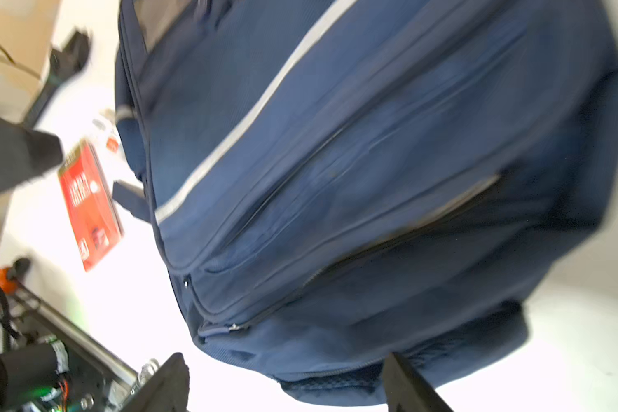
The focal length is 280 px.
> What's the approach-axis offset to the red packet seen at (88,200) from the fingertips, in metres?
about 0.285 m
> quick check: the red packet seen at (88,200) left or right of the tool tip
left
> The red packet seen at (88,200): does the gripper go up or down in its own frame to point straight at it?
down
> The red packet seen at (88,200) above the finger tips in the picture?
yes
